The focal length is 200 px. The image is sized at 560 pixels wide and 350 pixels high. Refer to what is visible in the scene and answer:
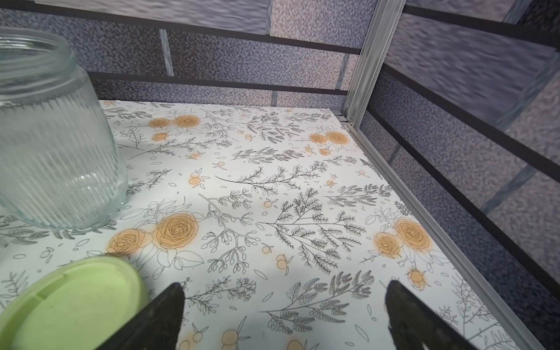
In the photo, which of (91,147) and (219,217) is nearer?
(91,147)

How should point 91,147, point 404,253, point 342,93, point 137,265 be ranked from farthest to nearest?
point 342,93
point 404,253
point 137,265
point 91,147

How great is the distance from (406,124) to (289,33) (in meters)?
0.276

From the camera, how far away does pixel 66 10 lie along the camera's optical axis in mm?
317

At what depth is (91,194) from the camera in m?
0.166

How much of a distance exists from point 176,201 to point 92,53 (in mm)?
329

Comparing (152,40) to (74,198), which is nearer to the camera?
(74,198)

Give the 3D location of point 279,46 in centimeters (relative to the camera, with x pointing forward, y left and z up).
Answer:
(41.1, 0.0, 24.0)

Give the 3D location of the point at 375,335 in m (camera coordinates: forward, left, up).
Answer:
(0.161, -0.076, -0.119)

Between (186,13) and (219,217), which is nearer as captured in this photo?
(219,217)

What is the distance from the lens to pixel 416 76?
1.159 ft

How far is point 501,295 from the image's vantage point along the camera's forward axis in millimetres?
249

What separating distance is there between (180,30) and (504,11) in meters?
0.458

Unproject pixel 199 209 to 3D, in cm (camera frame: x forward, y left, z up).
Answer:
(22.3, 8.7, -3.5)

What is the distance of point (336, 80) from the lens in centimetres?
47.9

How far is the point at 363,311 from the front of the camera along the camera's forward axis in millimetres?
172

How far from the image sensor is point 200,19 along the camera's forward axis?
359 mm

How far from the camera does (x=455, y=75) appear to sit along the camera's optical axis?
0.957 feet

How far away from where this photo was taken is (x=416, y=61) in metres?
0.352

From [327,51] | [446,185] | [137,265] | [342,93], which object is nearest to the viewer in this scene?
[137,265]

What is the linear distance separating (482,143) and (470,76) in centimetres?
8.7

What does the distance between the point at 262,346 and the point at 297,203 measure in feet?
0.442

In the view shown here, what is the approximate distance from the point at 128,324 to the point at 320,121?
1.313ft
